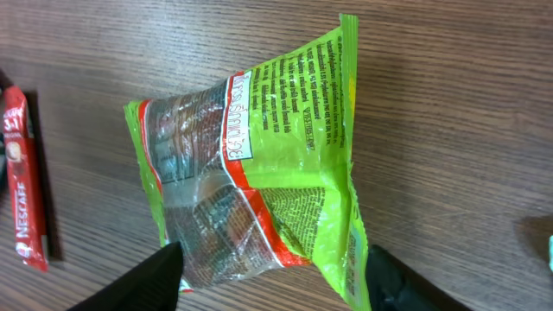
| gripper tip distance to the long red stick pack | 25 cm |
